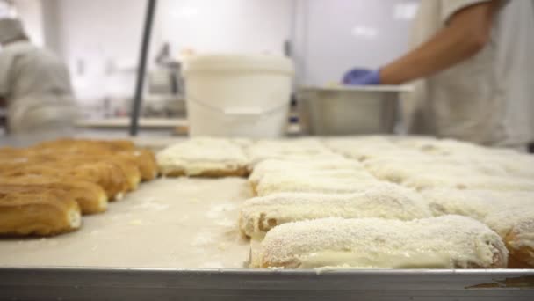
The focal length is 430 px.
| range the blue latex glove at <362, 77> to the point at <508, 118> | 14.5 inches |
| depth of the white plastic bucket at <238, 95> | 38.0 inches |
| nearer the camera, the blue latex glove at <362, 77> or the point at <508, 118> | the point at <508, 118> |
